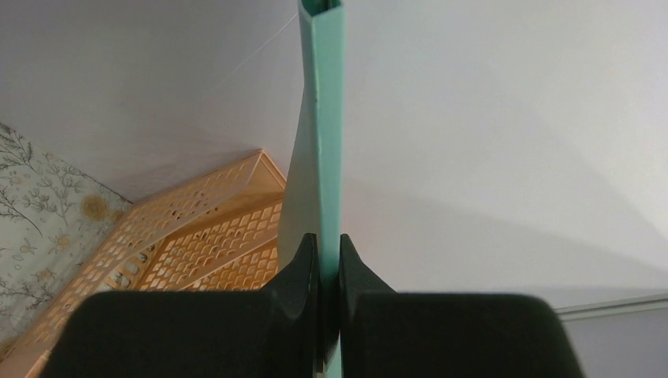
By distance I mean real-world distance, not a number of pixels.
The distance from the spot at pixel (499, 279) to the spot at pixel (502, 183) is 35.5 cm.
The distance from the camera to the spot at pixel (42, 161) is 45.9 cm.
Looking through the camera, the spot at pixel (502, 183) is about 50.6 cm away.
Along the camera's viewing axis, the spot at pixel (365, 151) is 45.7 cm out.
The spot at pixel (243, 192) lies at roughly 49.7 cm from the camera.
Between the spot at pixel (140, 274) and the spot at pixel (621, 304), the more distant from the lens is the spot at pixel (621, 304).
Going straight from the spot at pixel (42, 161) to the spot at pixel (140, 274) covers 21.0 cm.
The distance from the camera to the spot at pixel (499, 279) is 76.5 cm.
